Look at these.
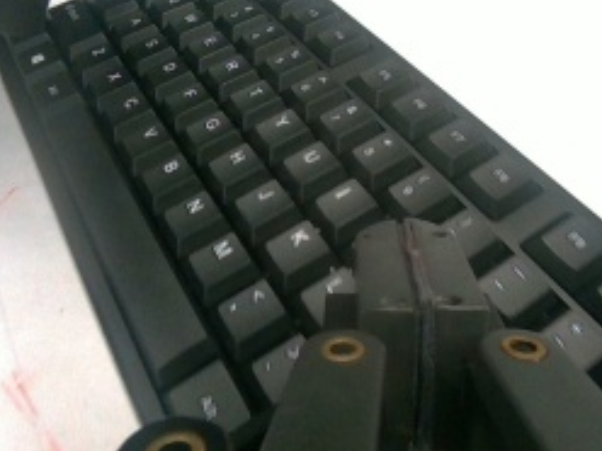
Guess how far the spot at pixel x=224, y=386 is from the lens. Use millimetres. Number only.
125

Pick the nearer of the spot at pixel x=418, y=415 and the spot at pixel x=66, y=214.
spot at pixel x=418, y=415

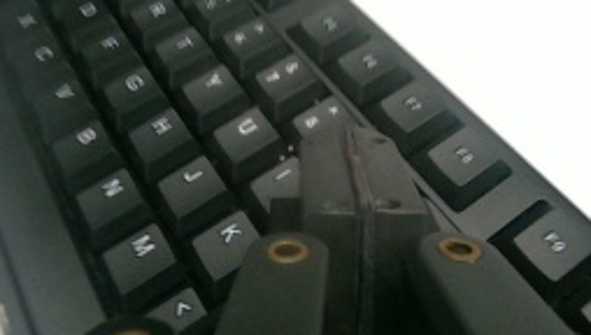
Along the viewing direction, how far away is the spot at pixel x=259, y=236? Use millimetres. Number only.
121

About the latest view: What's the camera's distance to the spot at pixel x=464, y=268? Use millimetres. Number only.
65

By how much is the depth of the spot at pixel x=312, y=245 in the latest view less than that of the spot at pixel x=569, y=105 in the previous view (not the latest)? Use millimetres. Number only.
121

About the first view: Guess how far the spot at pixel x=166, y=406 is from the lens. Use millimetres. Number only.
128

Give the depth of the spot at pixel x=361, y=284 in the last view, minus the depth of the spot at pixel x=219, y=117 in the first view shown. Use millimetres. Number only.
-102

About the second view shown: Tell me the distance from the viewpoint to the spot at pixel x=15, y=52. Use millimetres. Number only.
157

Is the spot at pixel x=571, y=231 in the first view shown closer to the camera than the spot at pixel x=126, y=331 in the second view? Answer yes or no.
No

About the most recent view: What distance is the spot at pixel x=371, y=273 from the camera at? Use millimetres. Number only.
77

